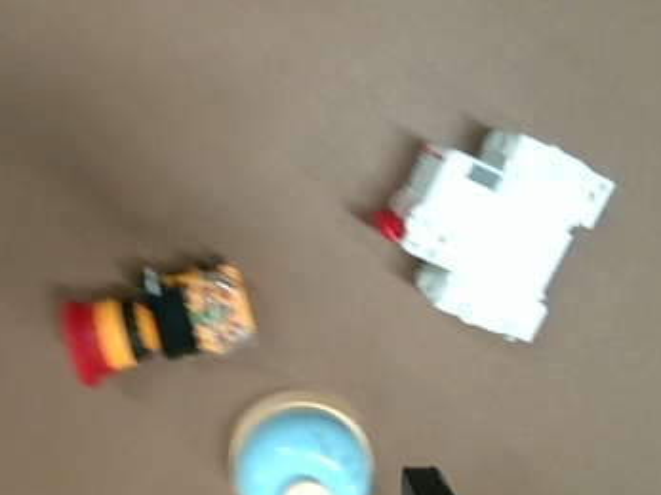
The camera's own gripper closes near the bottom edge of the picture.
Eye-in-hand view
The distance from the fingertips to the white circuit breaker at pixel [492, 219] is 18.0 cm.
